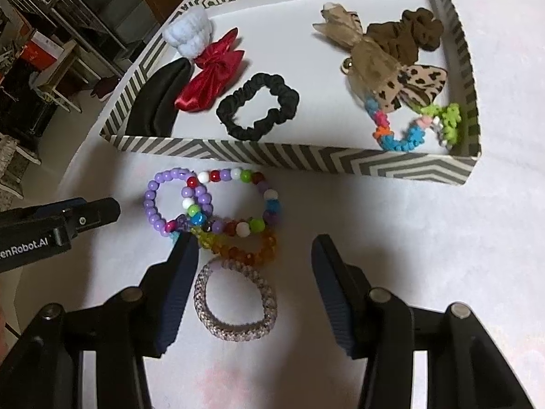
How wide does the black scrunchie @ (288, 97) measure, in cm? approximately 6.2 centimeters
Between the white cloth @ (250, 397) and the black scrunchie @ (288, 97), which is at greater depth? the black scrunchie
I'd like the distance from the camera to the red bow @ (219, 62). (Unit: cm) approximately 26.1 centimeters
